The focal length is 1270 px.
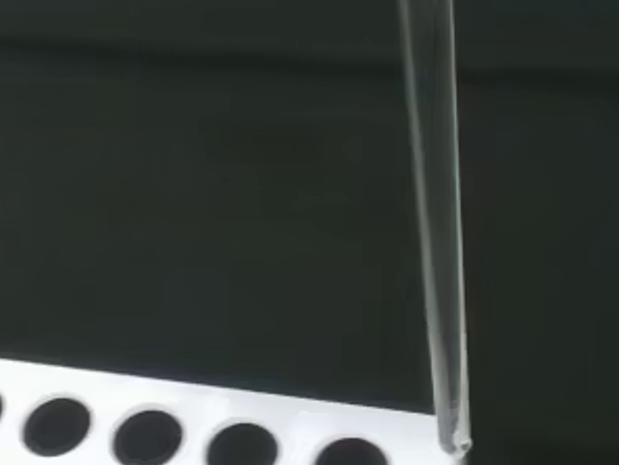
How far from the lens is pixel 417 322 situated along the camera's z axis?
50.7 centimetres

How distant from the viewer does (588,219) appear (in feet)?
1.75

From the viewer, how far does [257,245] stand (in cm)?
54.1

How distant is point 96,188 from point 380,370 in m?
0.16

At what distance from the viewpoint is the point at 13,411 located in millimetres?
386

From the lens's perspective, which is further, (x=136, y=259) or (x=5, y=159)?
(x=5, y=159)

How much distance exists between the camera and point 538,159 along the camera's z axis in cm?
56.0

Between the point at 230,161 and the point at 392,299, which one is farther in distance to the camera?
the point at 230,161

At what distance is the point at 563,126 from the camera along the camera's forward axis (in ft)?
1.88

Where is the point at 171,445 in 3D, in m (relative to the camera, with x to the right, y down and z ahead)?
(-0.051, 0.080, 0.474)

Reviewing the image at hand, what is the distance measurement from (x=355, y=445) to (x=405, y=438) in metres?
0.02

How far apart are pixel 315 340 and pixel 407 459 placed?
146 millimetres

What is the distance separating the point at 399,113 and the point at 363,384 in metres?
0.15

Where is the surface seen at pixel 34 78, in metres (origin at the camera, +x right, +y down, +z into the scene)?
(-0.136, -0.077, 0.625)

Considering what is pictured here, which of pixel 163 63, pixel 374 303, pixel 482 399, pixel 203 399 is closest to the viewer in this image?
pixel 203 399

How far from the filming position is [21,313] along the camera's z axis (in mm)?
527

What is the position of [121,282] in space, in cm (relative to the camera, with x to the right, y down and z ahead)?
(-7.9, 2.1, 53.3)

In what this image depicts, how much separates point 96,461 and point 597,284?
0.23 meters

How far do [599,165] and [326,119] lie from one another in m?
0.12

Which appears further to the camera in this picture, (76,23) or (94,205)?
(76,23)

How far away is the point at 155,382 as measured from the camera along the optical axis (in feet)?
1.27

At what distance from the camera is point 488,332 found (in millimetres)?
501

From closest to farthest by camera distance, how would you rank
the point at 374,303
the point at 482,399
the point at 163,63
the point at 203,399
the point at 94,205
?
1. the point at 203,399
2. the point at 482,399
3. the point at 374,303
4. the point at 94,205
5. the point at 163,63
